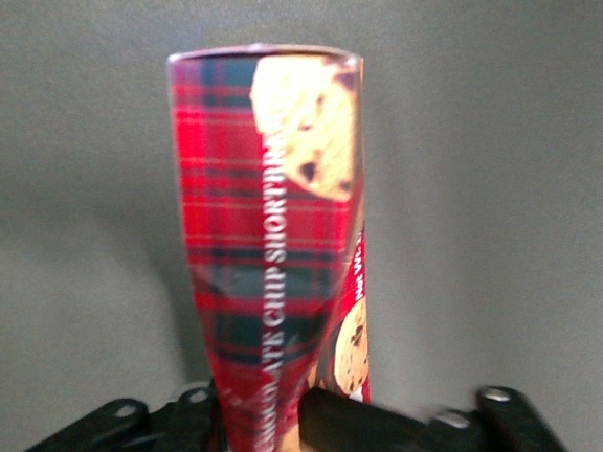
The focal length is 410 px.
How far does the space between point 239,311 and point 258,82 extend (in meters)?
0.055

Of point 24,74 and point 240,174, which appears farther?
point 24,74

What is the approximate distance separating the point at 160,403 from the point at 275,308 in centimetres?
8.6

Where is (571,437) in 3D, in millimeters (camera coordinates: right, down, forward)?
(134, 106, 201)

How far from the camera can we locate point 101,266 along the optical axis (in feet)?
0.449

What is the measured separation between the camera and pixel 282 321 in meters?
0.104

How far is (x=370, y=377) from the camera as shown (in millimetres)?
172

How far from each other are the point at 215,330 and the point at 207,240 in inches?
0.99

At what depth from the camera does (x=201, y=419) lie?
0.106 m

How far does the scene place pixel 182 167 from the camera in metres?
0.097

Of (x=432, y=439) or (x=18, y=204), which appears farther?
(x=18, y=204)

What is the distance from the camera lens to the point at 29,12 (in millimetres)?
114

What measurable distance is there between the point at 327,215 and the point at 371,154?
5.2 centimetres

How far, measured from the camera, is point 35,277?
0.436 ft

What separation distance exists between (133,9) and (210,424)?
0.121 meters

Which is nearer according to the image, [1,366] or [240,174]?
[240,174]

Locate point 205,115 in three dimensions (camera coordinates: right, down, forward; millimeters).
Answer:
(-22, -25, 92)

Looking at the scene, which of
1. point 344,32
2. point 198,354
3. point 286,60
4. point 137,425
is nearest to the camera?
point 286,60

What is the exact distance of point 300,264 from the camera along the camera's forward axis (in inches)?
4.00

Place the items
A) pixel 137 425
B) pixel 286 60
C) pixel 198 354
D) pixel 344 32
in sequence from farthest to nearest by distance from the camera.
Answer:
1. pixel 198 354
2. pixel 344 32
3. pixel 137 425
4. pixel 286 60

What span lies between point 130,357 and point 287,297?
0.262ft

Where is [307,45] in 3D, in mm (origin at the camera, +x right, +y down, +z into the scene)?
(2, -58, 130)

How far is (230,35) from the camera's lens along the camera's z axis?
0.126m
